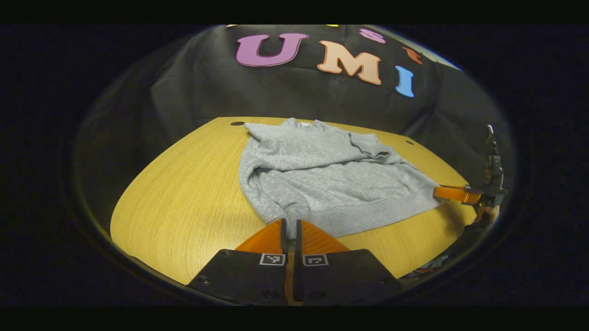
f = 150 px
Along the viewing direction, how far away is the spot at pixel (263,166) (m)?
Somewhere near 0.261m.
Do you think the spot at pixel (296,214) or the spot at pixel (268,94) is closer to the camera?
The spot at pixel (296,214), I think.
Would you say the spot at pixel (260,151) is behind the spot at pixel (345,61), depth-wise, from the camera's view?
nope
